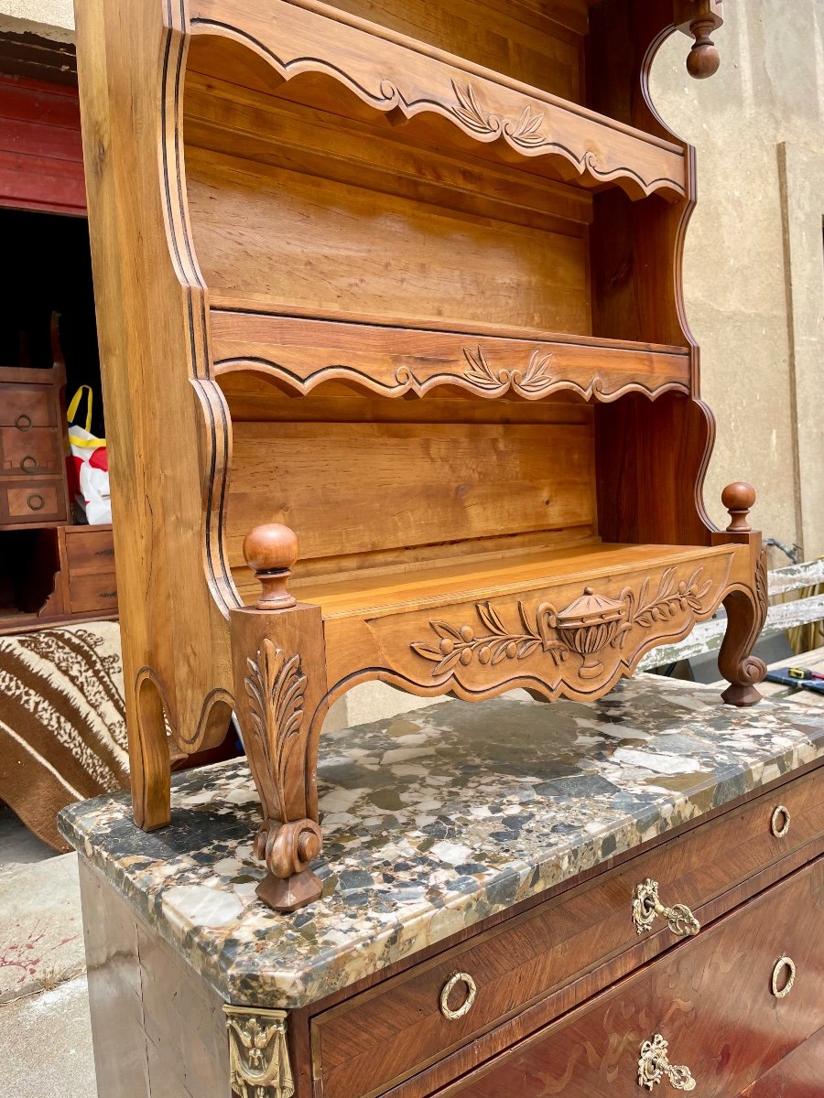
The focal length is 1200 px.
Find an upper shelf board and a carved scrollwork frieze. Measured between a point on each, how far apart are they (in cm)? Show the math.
Upper shelf board: pixel (439, 359), depth ≈ 152.0 cm
Carved scrollwork frieze: pixel (567, 628), depth ≈ 153.7 cm
Difference in the image plane ≈ 37.9 cm
Depth difference = 153.7 − 152.0 = 1.7 cm
Straight-line distance = √(difference in the image plane² + depth difference²) = √(37.9² + 1.7²) = 37.9 cm
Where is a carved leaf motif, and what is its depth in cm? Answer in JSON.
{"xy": [276, 715], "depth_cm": 124.8}
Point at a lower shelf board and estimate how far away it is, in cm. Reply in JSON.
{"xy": [522, 615], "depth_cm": 149.3}
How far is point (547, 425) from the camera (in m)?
2.047
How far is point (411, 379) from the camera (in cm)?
149.5
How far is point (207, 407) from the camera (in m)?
1.302
